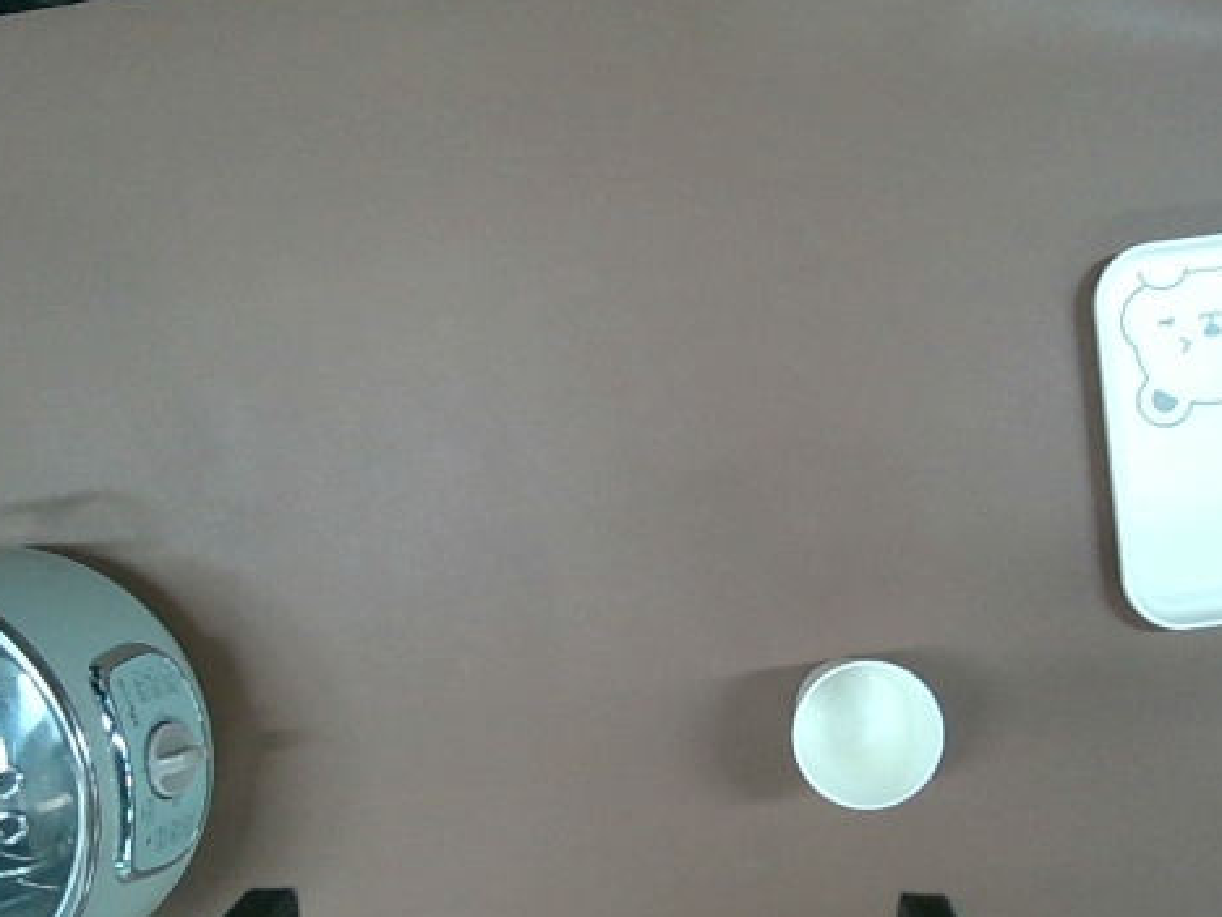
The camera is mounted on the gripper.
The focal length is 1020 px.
Would pulling the cup to the left bring it closer to the centre of the photo?
yes
If the cup were nudged toward the picture's centre line, which way would it travel, right or left?
left
